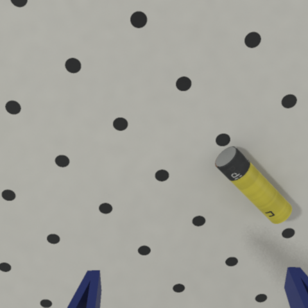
For this photo, is the spot at [199, 81] or the spot at [27, 241] closer to the camera?
the spot at [199, 81]
What's the z-distance of the battery at [253, 185] from the camera?
25.5cm
How far off is the spot at [62, 62] from whoever took this picture?
23.3cm
From the camera, how far is the spot at [156, 240]?
29.0cm
Please estimate how far the battery at [253, 185] lies from the spot at [156, 240].
7.0cm
Estimate the distance from the camera to the spot at [203, 8].
22.2cm
closer one? the spot at [63, 31] / the spot at [72, 271]
the spot at [63, 31]
